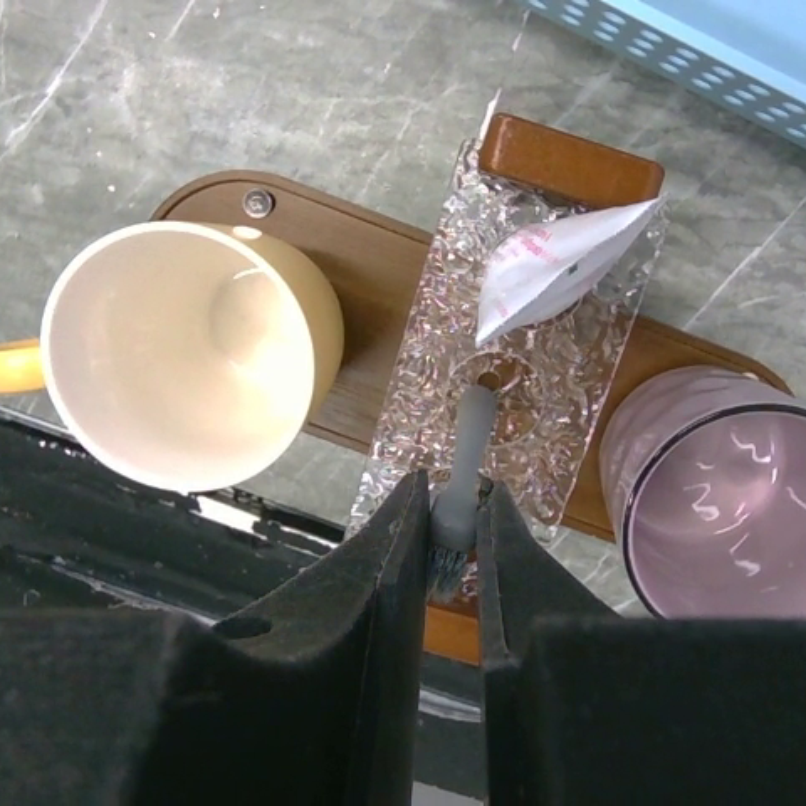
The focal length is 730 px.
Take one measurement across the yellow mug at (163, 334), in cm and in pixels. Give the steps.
True size ≈ 8.0 cm
Edge pixels: (62, 273), (304, 419)
Apparent size = √((304 - 62)² + (419 - 273)²) = 283 px
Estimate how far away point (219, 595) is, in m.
0.370
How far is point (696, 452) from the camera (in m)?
0.318
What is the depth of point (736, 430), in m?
0.313
